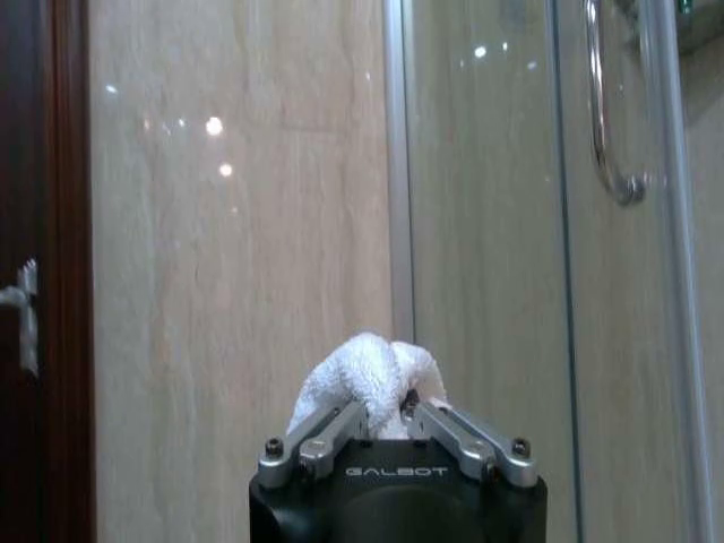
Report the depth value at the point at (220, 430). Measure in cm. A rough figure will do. About 62 cm.
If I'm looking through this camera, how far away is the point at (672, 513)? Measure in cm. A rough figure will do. Estimated at 30 cm.
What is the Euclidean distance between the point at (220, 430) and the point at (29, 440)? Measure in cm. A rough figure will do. That's roughly 32 cm.
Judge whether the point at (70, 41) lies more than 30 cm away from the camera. yep
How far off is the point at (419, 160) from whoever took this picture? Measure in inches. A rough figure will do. That's 27 in.
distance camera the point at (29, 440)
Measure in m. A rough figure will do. About 0.62 m.
